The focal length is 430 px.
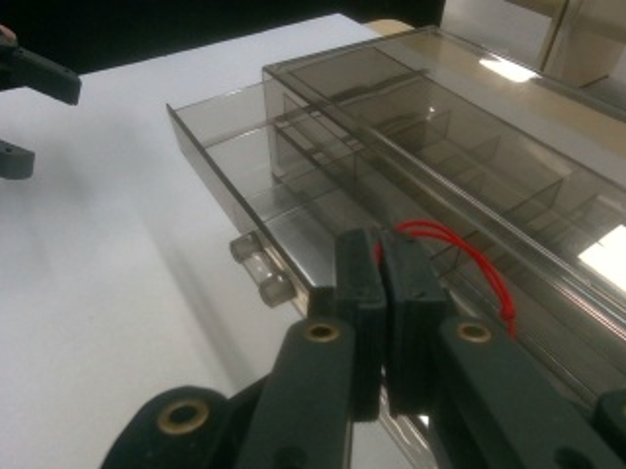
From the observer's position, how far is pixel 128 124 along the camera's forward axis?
402 millimetres

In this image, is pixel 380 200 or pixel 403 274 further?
pixel 380 200

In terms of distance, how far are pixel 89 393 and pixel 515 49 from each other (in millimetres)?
2468

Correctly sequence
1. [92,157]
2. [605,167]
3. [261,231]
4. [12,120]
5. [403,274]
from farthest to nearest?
[12,120] > [92,157] > [605,167] > [261,231] > [403,274]

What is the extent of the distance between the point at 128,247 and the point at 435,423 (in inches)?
10.44

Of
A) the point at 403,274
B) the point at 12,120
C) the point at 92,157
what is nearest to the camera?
the point at 403,274

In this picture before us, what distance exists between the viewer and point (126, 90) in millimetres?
445

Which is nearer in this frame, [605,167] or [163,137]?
[605,167]

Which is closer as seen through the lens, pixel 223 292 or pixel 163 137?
pixel 223 292

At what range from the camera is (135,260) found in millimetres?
284

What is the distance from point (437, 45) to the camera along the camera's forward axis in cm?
26.4

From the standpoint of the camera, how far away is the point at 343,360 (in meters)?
0.063

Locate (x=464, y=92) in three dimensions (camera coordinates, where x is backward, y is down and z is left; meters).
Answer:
(-0.237, -0.081, -0.086)

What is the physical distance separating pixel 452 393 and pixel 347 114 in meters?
0.168

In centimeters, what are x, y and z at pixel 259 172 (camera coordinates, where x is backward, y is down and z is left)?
(-26.3, -3.8, 3.3)

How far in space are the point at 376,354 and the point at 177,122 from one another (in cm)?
18.0

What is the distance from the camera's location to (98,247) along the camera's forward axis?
0.964 ft

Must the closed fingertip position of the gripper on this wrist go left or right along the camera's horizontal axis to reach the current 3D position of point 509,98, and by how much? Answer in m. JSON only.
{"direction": "right", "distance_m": 0.092}

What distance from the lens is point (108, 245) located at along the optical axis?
29.5 cm

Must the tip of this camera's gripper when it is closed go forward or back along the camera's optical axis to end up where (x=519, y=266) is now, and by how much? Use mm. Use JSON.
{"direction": "forward", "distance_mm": 30}

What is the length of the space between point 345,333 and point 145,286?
0.228 m

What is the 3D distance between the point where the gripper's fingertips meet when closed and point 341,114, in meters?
0.117

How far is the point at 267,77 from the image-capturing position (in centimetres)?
24.4

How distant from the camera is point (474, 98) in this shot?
23.3cm

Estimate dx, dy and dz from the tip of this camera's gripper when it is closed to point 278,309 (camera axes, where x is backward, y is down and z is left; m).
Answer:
(-0.143, 0.038, 0.035)

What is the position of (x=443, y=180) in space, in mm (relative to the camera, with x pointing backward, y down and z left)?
(-167, -21, -52)

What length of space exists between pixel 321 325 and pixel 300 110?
18.0 centimetres
